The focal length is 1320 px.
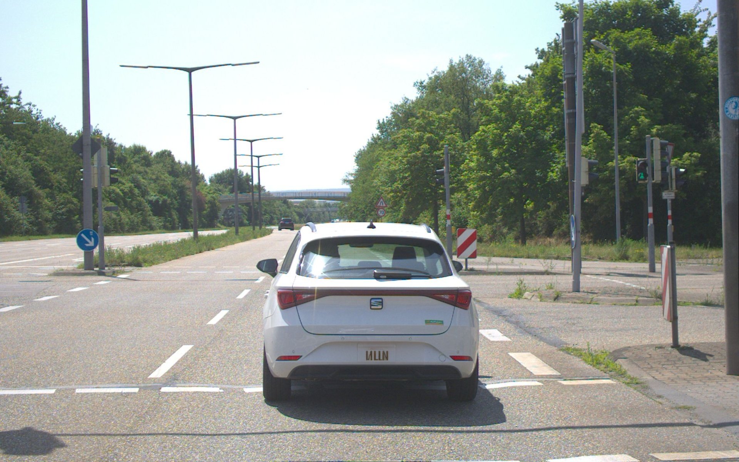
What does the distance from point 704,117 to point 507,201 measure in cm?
1107

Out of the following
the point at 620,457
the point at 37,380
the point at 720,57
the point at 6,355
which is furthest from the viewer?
the point at 720,57

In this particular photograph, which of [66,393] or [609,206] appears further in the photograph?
[609,206]

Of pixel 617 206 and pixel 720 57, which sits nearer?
pixel 617 206

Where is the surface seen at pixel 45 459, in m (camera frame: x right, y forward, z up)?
(-2.01, 8.22, -1.44)

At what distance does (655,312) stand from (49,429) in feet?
41.4

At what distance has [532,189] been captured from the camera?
196 ft

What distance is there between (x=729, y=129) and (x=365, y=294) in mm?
54793

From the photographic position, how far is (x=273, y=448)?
8611mm

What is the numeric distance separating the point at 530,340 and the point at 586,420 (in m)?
6.11

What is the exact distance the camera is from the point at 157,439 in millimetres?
8936

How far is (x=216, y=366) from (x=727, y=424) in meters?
5.46

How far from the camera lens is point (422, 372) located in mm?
9549

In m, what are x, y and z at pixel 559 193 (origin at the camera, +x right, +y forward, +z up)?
(8.65, 59.43, 1.46)

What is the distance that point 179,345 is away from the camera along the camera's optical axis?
50.1 feet

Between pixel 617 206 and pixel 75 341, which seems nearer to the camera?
pixel 75 341

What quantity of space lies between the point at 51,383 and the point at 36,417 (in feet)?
6.59

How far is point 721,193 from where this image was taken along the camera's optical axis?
5859cm

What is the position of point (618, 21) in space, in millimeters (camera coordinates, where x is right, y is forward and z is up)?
(11168, 58523, 9038)

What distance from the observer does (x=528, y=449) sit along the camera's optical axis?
28.5ft

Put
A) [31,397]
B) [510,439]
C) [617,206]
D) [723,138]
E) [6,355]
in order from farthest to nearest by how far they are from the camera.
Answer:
[723,138] → [617,206] → [6,355] → [31,397] → [510,439]

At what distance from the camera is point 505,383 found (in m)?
11.9

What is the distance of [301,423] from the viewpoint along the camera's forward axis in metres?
9.62
